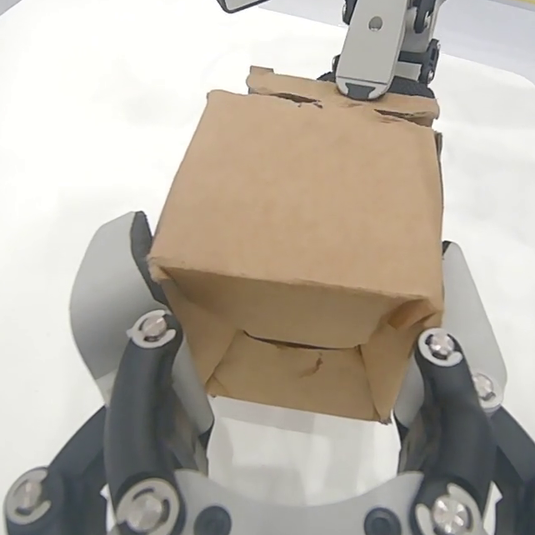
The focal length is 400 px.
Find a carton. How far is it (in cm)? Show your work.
Position in the image: (300, 200)
Opposite edges: (160, 217), (442, 269)
Span in pixels = sqrt((442 - 160)^2 + (269 - 217)^2) = 287 px
Actual span: about 7.0 cm
Depth = focal length * actual span / span in pixels = 400 * 7.0 / 287 = 9.8 cm
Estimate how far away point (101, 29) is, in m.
0.39
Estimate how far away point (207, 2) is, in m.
0.46
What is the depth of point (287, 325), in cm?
11.2
